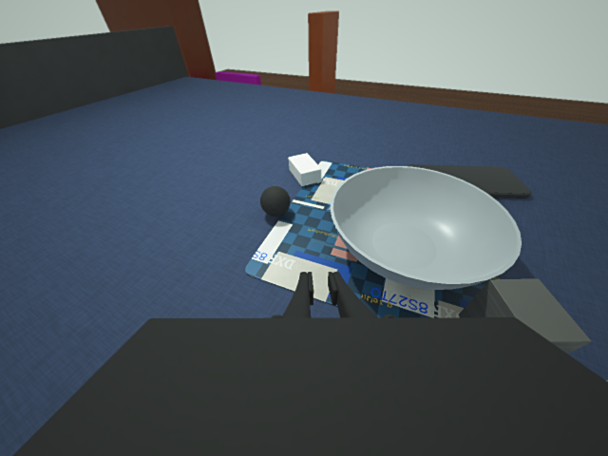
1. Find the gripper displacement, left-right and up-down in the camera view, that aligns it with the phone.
270 millimeters to the right; 39 millimeters up
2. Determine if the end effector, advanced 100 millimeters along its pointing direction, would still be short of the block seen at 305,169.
Yes
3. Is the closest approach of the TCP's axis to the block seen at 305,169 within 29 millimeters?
No
